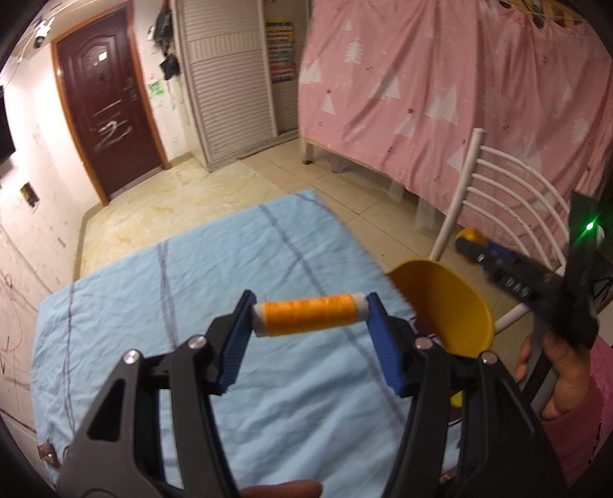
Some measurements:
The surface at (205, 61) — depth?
About 132.4 cm.
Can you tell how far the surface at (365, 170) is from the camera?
Maybe 179.3 cm.
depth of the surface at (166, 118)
About 184.1 cm.
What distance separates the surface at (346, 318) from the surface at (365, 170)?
~184.3 cm
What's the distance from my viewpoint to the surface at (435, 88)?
I'd estimate 90.4 cm.
